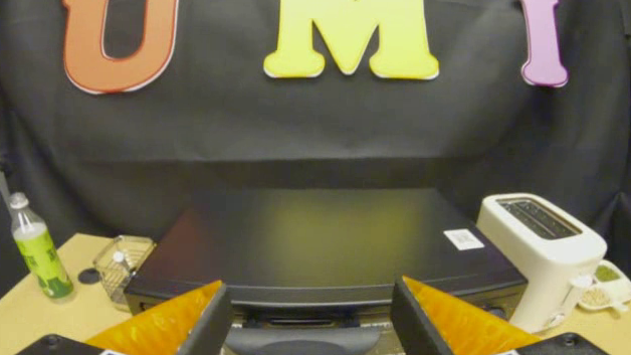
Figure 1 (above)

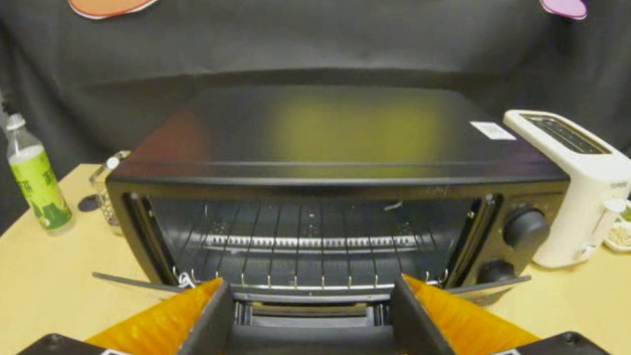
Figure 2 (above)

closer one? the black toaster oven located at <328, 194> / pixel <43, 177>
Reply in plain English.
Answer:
From the camera's viewpoint, the closer of the black toaster oven located at <328, 194> and pixel <43, 177> is the black toaster oven located at <328, 194>.
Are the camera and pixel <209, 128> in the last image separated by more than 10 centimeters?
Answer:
Yes
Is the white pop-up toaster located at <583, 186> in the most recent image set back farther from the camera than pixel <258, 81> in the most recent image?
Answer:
No
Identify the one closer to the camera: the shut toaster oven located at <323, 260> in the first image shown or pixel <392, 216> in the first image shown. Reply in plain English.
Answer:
The nearer to the camera, of the shut toaster oven located at <323, 260> in the first image shown and pixel <392, 216> in the first image shown, is the shut toaster oven located at <323, 260> in the first image shown.
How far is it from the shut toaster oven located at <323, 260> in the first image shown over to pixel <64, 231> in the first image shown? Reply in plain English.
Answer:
Straight-line distance, the shut toaster oven located at <323, 260> in the first image shown to pixel <64, 231> in the first image shown: 69.3 centimeters.
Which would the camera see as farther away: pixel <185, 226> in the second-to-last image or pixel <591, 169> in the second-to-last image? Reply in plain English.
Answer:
Checking pixel <185, 226> in the second-to-last image against pixel <591, 169> in the second-to-last image, the farther from the camera turns out to be pixel <591, 169> in the second-to-last image.
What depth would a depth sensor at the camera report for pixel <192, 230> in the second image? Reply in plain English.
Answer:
Pixel <192, 230> in the second image sits 30.7 centimeters from the camera.
